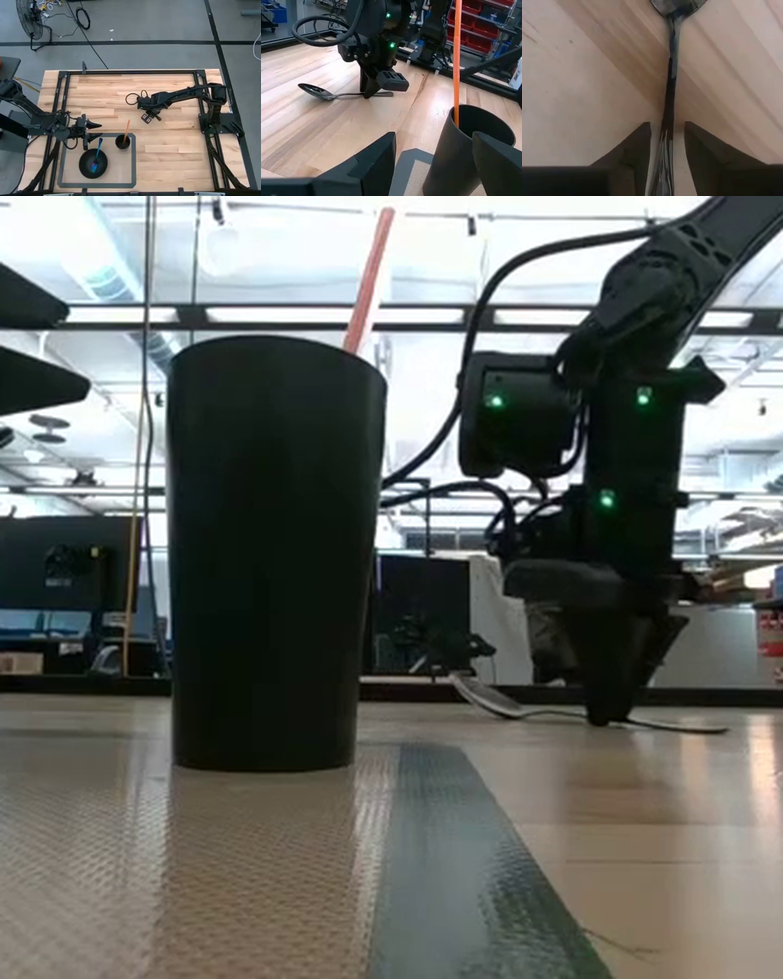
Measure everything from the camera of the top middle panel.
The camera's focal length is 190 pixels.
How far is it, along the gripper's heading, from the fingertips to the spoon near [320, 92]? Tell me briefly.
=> Around 29.1cm forward.
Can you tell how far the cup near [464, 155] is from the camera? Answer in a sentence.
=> Its depth is about 20.0cm.
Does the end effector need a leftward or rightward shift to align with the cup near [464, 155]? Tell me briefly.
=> Easy: right.
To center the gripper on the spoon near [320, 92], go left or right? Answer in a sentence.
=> I'd say left.
